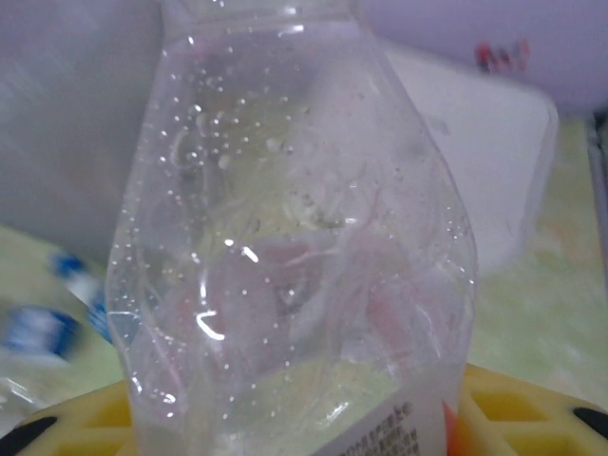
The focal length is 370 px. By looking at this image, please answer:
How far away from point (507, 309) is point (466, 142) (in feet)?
0.609

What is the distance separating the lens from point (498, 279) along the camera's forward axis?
16.29 inches

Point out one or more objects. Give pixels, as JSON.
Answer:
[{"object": "clear bottle", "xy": [285, 237]}]

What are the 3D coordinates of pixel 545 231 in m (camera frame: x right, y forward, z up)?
(0.283, 0.433, -0.003)

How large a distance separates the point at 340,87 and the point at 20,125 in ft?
0.915

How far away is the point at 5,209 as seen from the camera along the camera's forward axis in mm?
250

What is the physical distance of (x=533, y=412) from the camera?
0.062m

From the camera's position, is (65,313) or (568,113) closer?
(65,313)

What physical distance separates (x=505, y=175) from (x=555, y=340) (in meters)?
0.185

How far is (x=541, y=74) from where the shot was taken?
48.0 cm

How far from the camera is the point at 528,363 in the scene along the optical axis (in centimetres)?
37.8

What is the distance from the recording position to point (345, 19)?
429 mm

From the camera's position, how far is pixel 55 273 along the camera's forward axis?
0.441 m

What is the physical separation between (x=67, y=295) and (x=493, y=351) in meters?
0.481

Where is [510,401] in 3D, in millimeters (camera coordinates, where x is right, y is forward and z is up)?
(37, 66, -31)

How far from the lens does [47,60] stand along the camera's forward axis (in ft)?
0.638

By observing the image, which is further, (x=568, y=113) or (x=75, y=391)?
(x=568, y=113)

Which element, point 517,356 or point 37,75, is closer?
point 37,75
